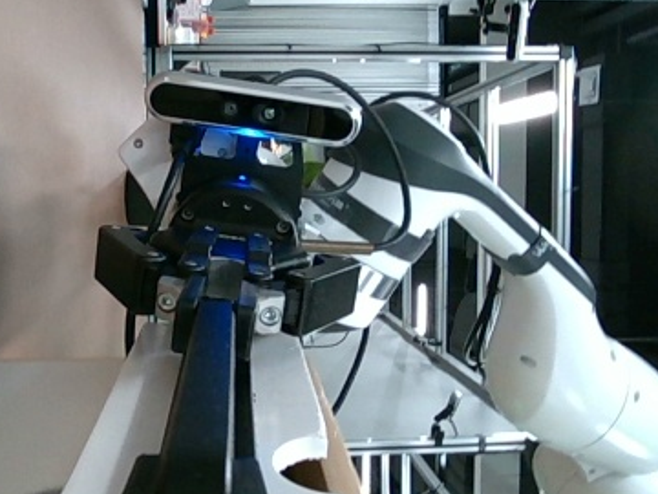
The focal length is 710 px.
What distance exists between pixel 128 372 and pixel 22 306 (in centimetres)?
38.0

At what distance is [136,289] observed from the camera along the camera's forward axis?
0.291m

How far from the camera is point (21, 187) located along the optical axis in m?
0.540

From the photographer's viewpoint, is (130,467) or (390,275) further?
(390,275)

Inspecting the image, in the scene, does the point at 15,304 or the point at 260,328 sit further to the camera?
the point at 15,304

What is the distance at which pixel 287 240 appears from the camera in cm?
32.8

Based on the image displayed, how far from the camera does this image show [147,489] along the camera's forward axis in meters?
0.141

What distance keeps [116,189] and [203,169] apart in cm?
72.0

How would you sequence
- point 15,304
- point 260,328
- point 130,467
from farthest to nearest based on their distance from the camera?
1. point 15,304
2. point 260,328
3. point 130,467

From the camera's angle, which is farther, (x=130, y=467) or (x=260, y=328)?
(x=260, y=328)

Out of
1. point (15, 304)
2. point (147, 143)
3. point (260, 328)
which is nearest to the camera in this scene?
point (260, 328)

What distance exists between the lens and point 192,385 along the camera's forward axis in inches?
6.68

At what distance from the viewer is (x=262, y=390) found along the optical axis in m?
0.219

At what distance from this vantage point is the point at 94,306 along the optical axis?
2.733 feet

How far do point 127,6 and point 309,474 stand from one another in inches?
41.83

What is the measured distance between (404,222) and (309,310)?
26.4 cm

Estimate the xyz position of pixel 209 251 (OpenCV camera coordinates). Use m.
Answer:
(-0.049, 0.002, 0.286)

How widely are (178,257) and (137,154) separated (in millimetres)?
153

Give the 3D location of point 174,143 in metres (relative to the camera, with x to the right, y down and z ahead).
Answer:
(-0.078, -0.052, 0.350)

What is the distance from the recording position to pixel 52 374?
34.2 centimetres

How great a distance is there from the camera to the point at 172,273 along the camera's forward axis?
0.285 meters

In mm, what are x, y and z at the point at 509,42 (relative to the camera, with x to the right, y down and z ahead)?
(349, -401, 1428)

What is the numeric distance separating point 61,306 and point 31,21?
0.888 feet
